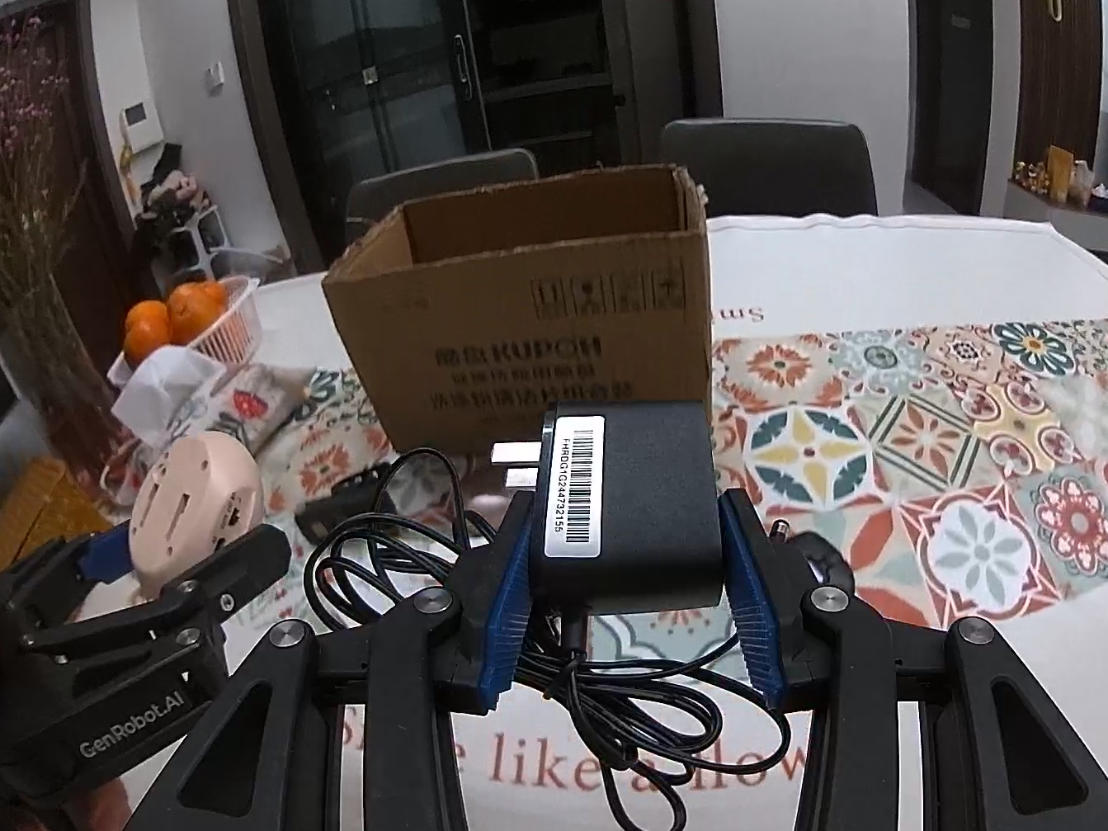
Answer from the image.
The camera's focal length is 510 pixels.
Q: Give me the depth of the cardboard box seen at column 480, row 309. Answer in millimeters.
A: Approx. 269 mm
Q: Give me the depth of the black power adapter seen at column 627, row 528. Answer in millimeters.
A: Approx. 100 mm
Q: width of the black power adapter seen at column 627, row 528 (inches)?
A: Approx. 1.5 in
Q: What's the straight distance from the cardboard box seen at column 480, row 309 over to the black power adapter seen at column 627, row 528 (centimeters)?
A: Approx. 19.8 cm
